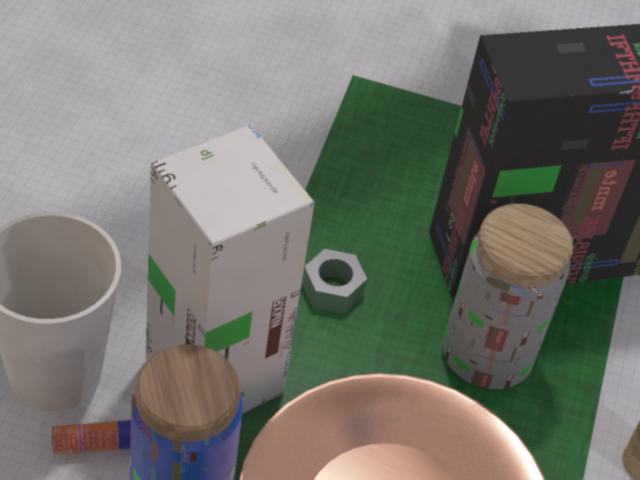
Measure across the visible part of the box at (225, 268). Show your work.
Real span ~ 9.8 cm
Edges: (148, 266), (302, 270)
Span in the image = sqrt((302 - 148)**2 + (270 - 266)**2) = 154 px
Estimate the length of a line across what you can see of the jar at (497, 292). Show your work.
Real span ~ 6.2 cm
Edges: (461, 281), (553, 311)
Span in the image = sqrt((553 - 461)**2 + (311 - 281)**2) = 97 px
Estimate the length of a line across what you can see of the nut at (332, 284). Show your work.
Real span ~ 4.3 cm
Edges: (328, 310), (339, 252)
Span in the image = sqrt((339 - 328)**2 + (310 - 252)**2) = 59 px
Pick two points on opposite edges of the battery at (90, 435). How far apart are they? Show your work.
Real span ~ 1.8 cm
Edges: (89, 423), (92, 451)
Span in the image = sqrt((92 - 89)**2 + (451 - 423)**2) = 28 px
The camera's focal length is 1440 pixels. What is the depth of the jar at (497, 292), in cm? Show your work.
Depth = focal length * real span / span in the image = 1440 * 6.2 / 97 = 92.0 cm
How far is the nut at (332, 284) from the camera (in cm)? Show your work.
Depth = focal length * real span / span in the image = 1440 * 4.3 / 59 = 104.9 cm
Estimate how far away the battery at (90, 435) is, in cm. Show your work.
Depth = focal length * real span / span in the image = 1440 * 1.8 / 28 = 92.6 cm
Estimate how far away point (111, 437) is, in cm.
91.3
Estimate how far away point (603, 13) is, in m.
1.257
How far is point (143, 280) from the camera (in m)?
1.016
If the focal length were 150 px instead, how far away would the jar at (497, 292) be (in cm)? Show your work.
Depth = focal length * real span / span in the image = 150 * 6.2 / 97 = 9.6 cm
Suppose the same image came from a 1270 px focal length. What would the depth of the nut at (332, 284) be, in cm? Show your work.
Depth = focal length * real span / span in the image = 1270 * 4.3 / 59 = 92.6 cm
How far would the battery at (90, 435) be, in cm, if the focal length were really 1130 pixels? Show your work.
Depth = focal length * real span / span in the image = 1130 * 1.8 / 28 = 72.6 cm
